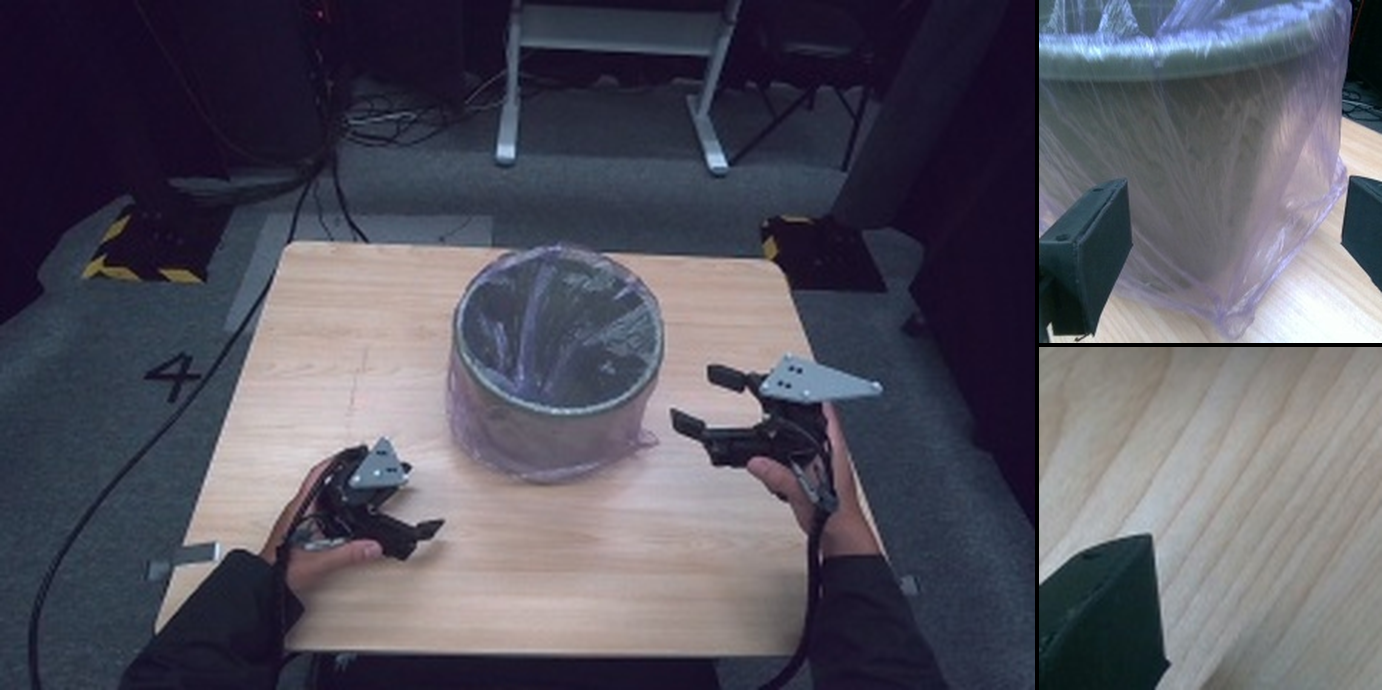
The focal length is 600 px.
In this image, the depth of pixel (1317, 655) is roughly 112 millimeters.
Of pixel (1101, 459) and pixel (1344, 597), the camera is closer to pixel (1344, 597).
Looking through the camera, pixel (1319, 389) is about 145 millimeters away.
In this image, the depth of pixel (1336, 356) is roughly 150 millimeters.
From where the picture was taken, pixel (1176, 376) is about 155 millimeters away.
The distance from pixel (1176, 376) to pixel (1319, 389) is 36 millimeters.
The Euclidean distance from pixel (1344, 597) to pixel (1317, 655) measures 13 millimeters.
